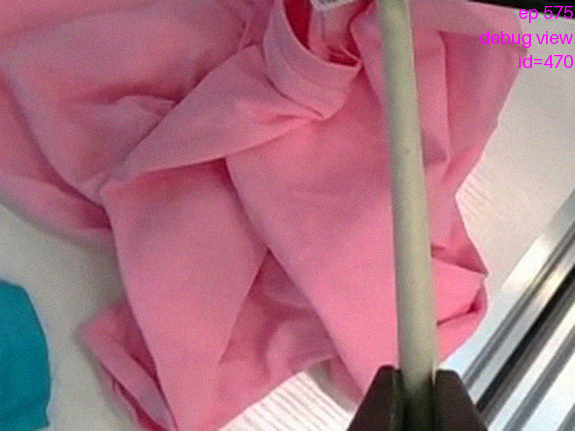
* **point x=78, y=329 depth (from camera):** 444 millimeters
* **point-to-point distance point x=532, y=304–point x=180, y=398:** 229 millimeters
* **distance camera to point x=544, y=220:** 517 millimeters
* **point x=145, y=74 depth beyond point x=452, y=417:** 349 millimeters
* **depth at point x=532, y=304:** 502 millimeters
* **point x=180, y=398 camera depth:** 409 millimeters
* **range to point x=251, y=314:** 450 millimeters
